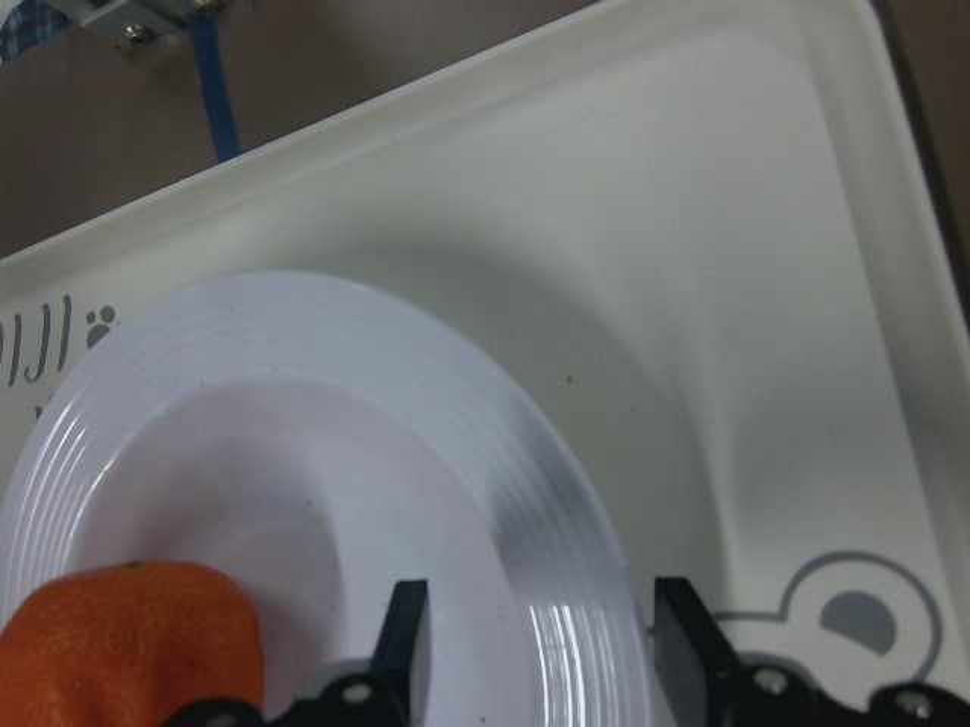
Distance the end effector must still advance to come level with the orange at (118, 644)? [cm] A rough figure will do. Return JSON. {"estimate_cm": 2}
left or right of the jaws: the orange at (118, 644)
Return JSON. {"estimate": "left"}
